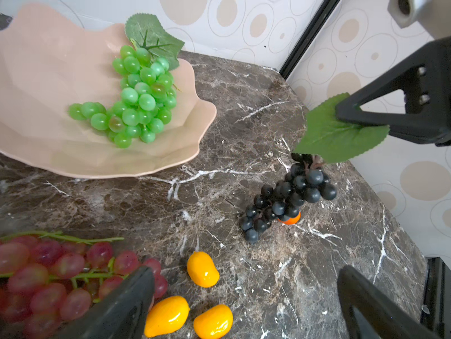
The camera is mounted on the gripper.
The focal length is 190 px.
Should the camera swing right or left to carry the green grapes at (134, 99) away from the centre of the view? Answer: right
With focus locked on the red grapes at (43, 276), does the black grapes at (287, 199) sit behind the focus or in front of the focus? Answer: behind the focus
A graduated filter darkens the photo progressively toward its top edge. Which of the green grapes at (134, 99) or the yellow ovals gets darkened more? Answer: the green grapes
Which side border of the image, left or right, has less space between it and the red grapes at (43, 276)? Answer: left
If you number the objects in this photo along a horizontal line so that the green grapes at (134, 99) gets a larger number than the black grapes at (287, 199), do you start counting from the left or right? Answer: right
Would moving the black grapes at (287, 199) leftward in the camera view bring it horizontally closer to the yellow ovals? Answer: yes
